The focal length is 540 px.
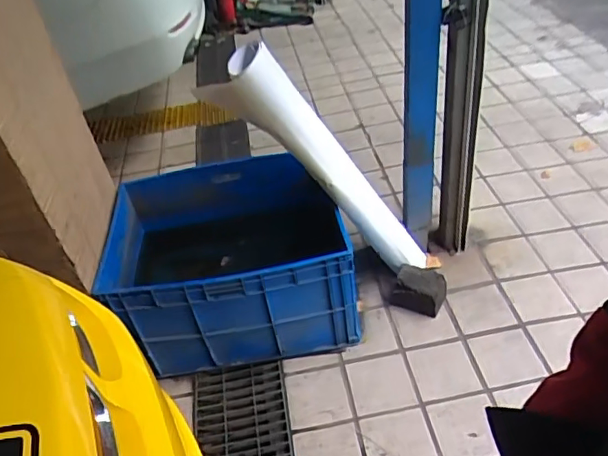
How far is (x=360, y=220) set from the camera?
82.84 inches

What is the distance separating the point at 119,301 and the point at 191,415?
472 millimetres

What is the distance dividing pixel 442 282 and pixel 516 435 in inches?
61.21

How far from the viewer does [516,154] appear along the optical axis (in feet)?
8.56

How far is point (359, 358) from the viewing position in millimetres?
1913

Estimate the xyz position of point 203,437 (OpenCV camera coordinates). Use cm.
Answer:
(-32.9, 68.4, 175.7)

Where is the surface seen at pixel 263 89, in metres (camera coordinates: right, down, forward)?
(-0.116, -0.396, 1.540)

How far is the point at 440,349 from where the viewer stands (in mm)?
1881

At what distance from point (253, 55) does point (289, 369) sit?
1.06 meters

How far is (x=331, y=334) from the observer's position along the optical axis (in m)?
1.90

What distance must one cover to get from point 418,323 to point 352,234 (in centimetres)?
54.2

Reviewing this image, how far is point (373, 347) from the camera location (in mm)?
1929

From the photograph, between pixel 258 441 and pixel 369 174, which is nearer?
pixel 258 441

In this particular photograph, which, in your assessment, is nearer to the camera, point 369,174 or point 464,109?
point 464,109

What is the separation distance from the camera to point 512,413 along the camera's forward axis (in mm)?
497

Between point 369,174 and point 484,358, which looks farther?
point 369,174

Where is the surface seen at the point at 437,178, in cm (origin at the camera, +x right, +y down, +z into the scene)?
(55.2, -20.2, 222.0)

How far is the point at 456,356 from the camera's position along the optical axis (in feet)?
6.08

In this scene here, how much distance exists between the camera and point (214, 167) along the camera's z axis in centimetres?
205.8

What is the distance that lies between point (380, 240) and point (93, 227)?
3.568ft

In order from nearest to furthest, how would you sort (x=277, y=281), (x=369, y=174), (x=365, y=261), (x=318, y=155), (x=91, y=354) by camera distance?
(x=91, y=354) < (x=277, y=281) < (x=318, y=155) < (x=365, y=261) < (x=369, y=174)

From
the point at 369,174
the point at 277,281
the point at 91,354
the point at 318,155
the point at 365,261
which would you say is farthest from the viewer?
the point at 369,174

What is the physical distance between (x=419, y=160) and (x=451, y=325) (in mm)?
605
